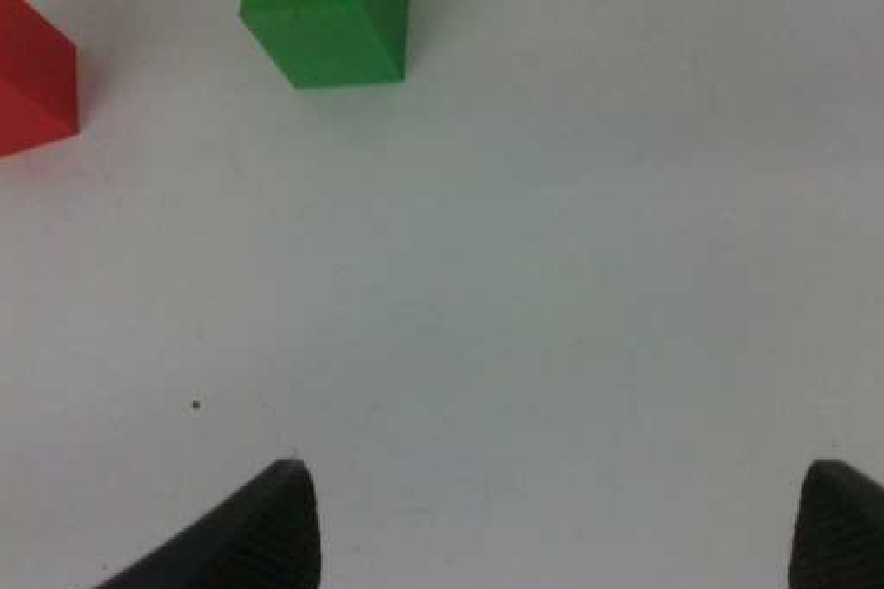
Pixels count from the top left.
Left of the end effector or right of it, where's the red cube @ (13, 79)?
Left, judging by the image.

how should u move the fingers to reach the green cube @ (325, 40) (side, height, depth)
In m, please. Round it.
Looks like 0.08 m left, 0.07 m up and 0.24 m forward.

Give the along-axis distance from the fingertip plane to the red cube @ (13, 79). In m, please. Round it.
The red cube @ (13, 79): 0.24 m.

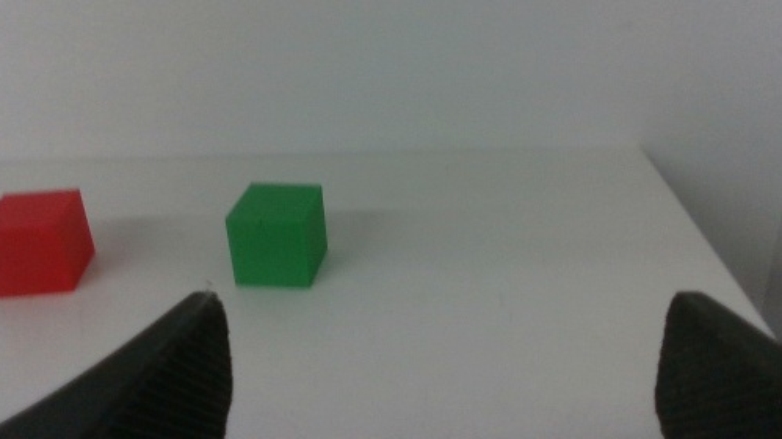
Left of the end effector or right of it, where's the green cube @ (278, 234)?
Left, judging by the image.

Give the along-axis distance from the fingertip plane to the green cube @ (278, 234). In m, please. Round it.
The green cube @ (278, 234): 0.30 m.

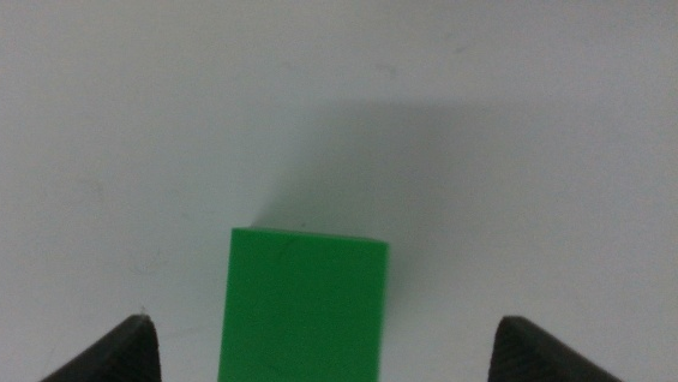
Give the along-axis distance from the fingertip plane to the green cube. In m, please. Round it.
The green cube: 0.04 m.

